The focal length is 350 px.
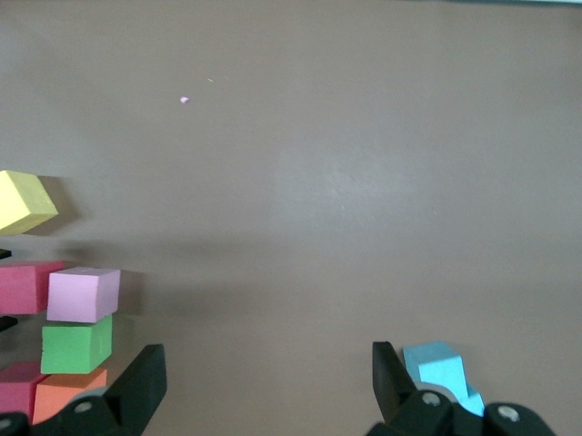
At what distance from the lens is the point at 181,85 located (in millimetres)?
494

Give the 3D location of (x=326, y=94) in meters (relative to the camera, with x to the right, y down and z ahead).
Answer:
(0.048, -0.179, 0.504)

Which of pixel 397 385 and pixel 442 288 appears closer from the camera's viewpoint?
pixel 397 385

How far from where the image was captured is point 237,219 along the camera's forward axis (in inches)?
19.75

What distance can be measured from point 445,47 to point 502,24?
0.093m

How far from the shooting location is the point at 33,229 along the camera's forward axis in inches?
19.30

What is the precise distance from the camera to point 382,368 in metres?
0.133

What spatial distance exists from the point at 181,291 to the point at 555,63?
2.109ft

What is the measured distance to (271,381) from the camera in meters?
0.508

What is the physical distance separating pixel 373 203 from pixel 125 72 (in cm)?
39.8

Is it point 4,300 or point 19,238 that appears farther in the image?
point 19,238

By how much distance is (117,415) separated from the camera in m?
0.111

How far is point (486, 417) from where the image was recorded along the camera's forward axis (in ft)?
0.322

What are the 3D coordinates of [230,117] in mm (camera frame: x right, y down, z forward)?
(-89, -145, 498)

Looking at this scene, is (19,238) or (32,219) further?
(19,238)

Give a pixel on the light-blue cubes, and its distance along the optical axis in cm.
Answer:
(441, 371), 45.7 cm

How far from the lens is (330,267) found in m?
0.509

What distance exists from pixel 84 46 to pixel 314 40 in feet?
1.060
